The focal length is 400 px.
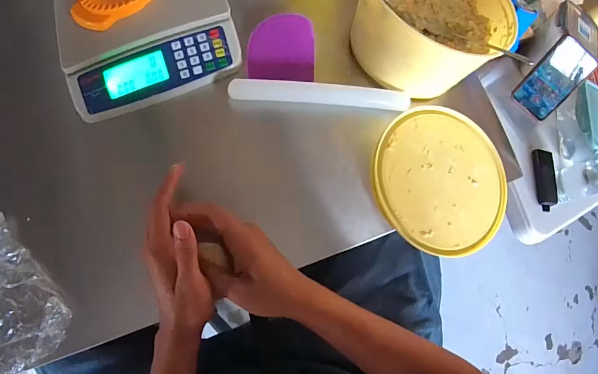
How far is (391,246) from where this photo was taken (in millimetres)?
514

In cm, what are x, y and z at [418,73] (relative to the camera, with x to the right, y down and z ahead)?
(14.4, -14.0, 44.9)

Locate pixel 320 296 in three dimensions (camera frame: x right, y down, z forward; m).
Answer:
(0.020, 0.101, 0.355)

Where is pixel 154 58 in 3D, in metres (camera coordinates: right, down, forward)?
(-0.174, -0.164, 0.449)

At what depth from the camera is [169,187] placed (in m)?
0.347

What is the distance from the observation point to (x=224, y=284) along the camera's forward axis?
342 mm

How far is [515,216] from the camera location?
0.579m

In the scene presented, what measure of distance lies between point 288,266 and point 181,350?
0.426ft

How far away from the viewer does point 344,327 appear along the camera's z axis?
356mm

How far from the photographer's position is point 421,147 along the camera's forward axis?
0.495 m

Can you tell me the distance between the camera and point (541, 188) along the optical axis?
22.39 inches

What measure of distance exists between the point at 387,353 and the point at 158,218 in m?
0.254

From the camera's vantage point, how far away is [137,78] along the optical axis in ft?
1.479

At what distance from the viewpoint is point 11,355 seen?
35.6 centimetres
